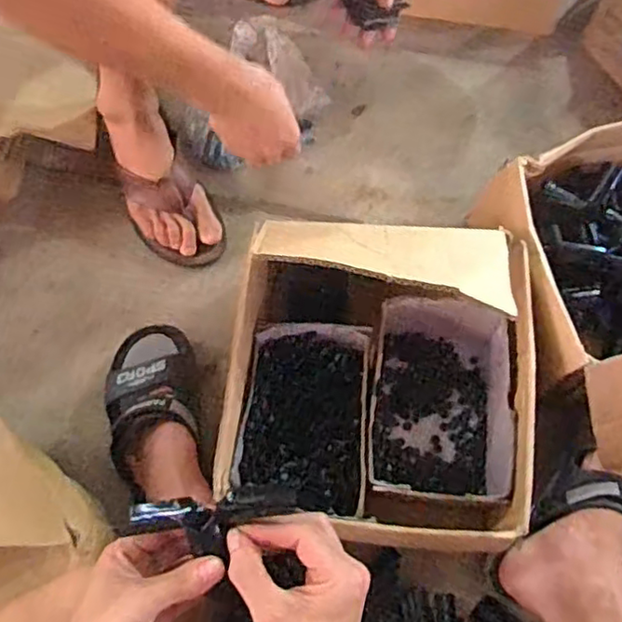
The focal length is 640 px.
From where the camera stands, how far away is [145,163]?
809 millimetres

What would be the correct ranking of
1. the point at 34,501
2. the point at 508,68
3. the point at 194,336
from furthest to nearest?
1. the point at 508,68
2. the point at 194,336
3. the point at 34,501

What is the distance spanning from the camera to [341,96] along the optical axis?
949mm

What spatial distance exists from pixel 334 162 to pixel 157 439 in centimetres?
45.9

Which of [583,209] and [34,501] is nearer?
[34,501]

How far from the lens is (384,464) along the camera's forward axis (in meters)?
0.709

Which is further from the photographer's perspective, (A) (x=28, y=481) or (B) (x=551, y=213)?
(B) (x=551, y=213)

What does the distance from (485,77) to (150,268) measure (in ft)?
1.885

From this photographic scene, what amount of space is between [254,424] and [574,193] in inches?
18.85

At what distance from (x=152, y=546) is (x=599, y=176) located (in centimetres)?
67.0

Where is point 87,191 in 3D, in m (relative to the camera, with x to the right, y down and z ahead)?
(-0.317, -0.170, 0.905)

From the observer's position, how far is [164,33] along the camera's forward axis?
1.681ft

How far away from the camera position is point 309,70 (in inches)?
37.63

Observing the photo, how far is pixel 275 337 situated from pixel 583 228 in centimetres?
38.9

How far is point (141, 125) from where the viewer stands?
2.596 ft

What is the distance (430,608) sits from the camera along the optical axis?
2.191 ft

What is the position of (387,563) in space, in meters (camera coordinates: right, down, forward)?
(0.081, 0.268, 0.676)

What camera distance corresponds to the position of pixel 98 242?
861 mm

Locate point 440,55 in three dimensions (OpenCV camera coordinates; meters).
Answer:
(0.200, -0.394, 0.986)

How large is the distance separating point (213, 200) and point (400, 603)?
0.557 metres

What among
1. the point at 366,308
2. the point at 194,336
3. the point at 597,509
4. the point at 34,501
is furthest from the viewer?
the point at 194,336

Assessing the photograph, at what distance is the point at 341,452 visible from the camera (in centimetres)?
67.8

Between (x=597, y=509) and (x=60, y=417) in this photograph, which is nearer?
(x=597, y=509)
